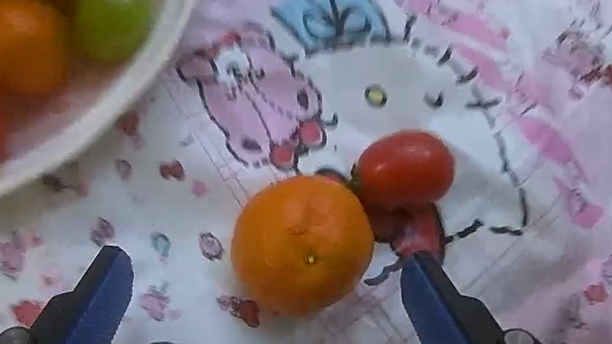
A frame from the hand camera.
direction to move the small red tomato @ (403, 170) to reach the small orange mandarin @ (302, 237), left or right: left
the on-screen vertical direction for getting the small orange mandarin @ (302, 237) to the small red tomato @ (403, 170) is up
